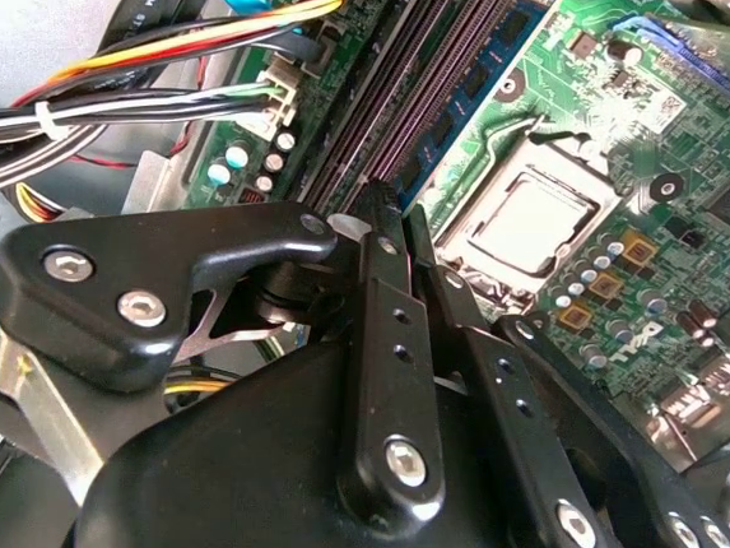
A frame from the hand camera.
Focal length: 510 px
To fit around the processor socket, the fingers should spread 2 inches.
